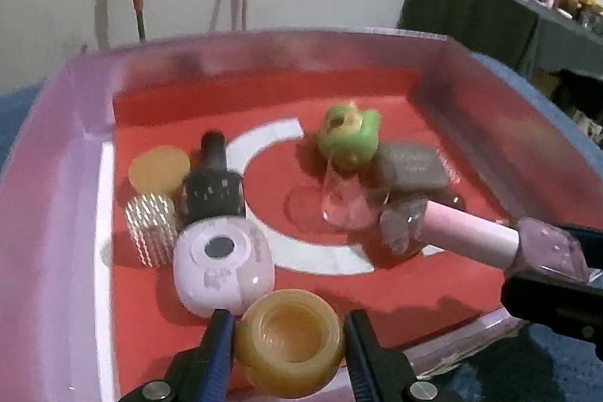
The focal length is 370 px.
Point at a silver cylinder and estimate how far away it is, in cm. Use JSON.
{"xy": [152, 232], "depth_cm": 16.5}
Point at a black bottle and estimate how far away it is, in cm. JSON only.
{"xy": [214, 187], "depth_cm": 19.3}
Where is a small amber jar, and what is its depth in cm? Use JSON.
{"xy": [291, 350], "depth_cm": 10.5}
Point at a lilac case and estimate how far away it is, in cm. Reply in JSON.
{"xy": [223, 270], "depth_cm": 15.3}
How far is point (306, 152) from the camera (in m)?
0.249
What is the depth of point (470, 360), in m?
0.160
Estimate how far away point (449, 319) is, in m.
0.174
